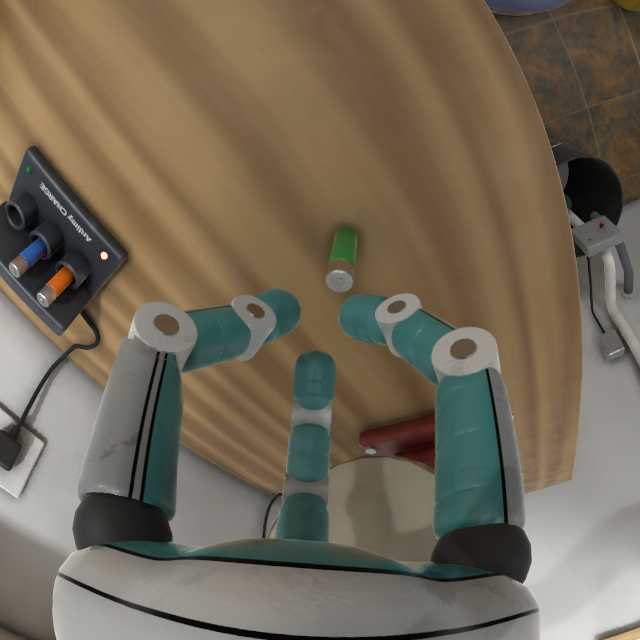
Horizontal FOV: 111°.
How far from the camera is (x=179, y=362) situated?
0.08 metres

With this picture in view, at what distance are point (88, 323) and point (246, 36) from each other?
0.987 ft

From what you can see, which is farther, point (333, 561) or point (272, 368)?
point (272, 368)

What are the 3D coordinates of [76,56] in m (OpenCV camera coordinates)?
(-0.156, -0.169, 0.120)

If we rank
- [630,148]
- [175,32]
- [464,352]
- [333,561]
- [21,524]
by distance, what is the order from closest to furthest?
[333,561] → [464,352] → [175,32] → [21,524] → [630,148]

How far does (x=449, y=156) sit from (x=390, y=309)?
10.7 cm

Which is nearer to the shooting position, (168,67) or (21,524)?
(168,67)

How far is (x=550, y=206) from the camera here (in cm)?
15.8

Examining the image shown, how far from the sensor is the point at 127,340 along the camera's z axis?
0.07 meters

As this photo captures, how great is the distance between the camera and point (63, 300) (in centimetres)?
21.8

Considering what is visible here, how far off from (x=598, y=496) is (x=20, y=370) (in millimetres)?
1022

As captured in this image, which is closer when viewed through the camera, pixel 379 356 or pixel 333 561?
pixel 333 561

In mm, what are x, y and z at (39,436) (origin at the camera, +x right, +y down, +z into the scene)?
(-352, 146, 289)

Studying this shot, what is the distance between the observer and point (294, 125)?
0.506 feet

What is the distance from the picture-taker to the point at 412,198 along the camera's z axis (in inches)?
6.84

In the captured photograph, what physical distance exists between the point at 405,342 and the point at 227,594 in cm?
8.4

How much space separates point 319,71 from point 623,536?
0.84 metres

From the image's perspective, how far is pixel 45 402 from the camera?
1.025 ft

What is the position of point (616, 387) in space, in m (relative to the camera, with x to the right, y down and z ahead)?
(0.717, 0.163, 0.555)

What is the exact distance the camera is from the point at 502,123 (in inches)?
5.27

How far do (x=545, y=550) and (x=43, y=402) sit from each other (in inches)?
35.61

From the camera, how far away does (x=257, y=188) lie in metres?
0.18

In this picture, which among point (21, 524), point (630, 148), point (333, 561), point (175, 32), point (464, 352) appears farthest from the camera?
point (630, 148)
